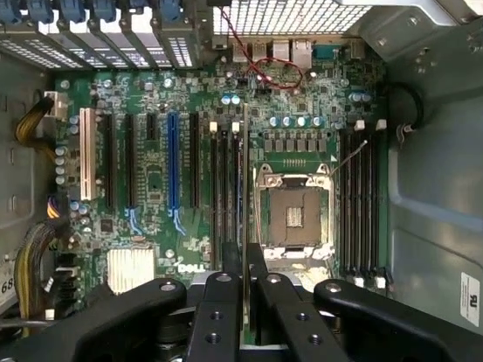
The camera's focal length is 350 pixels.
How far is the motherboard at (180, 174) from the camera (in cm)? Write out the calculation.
True size ≈ 29.3 cm
Edges: (56, 181), (362, 164)
Size in pixels = √((362 - 56)² + (181 - 164)²) = 306 px
Depth = focal length · true size / size in pixels = 350 · 29.3 / 306 = 33.5 cm
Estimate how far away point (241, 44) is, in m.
0.31
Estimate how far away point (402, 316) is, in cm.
8.7
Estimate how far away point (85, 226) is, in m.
0.34
